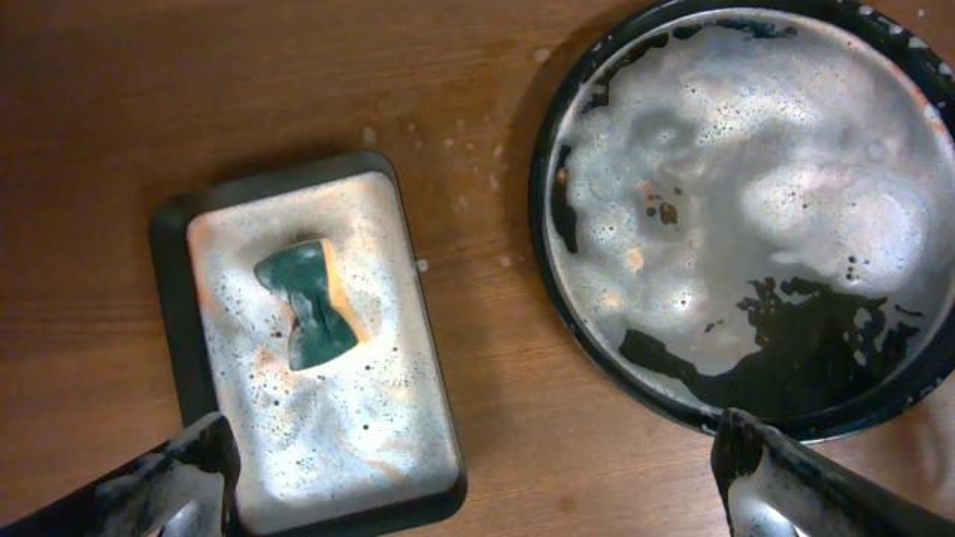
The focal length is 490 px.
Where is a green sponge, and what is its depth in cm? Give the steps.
Position in the image: (306, 305)
Edges: (288, 247), (331, 358)
Span in the image = sqrt((331 - 288)^2 + (358 - 247)^2) = 119 px
Actual span: about 8.7 cm
Depth = focal length * actual span / span in the image = 490 * 8.7 / 119 = 35.8 cm
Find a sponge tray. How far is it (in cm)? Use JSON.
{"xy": [173, 300], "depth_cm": 36.5}
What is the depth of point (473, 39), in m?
0.408
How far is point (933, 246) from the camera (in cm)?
38.1
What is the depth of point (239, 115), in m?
0.402
